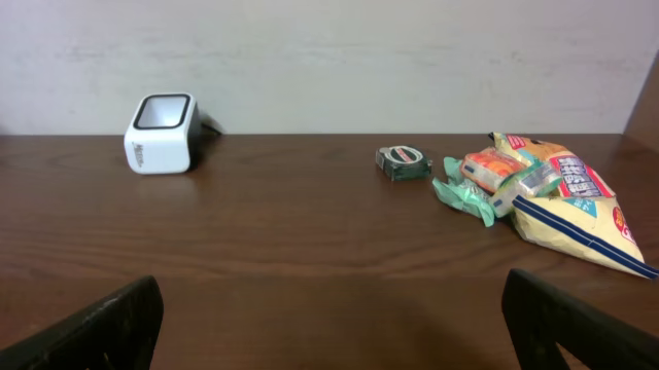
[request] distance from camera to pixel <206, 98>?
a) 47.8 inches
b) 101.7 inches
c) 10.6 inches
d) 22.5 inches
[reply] d
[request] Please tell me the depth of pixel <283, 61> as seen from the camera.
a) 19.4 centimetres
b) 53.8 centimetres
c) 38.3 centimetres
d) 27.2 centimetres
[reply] b
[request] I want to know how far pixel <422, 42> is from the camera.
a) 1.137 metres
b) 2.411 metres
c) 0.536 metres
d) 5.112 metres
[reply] c
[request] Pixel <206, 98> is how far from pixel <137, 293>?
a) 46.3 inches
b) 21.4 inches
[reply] b
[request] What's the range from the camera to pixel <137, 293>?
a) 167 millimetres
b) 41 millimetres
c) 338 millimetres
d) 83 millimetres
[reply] d
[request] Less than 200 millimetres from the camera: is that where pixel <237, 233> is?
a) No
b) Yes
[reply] a
